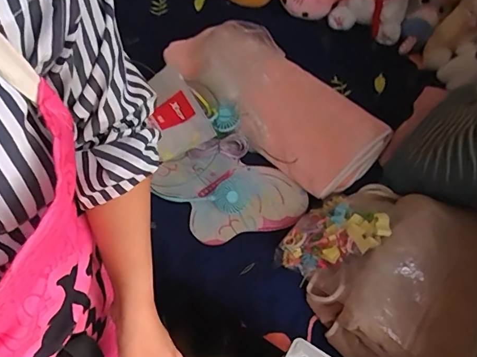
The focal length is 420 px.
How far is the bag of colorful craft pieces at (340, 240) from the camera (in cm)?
87.4
